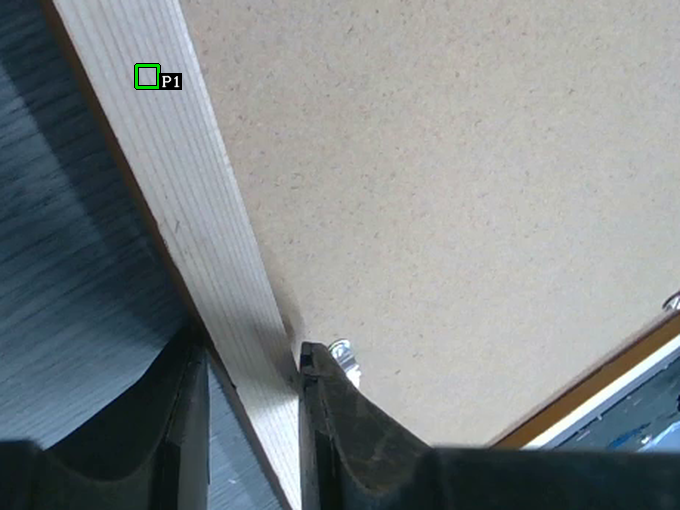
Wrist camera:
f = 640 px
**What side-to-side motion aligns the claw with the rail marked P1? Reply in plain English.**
To line the gripper up with the rail marked P1, it needs to move 15 millimeters to the left.

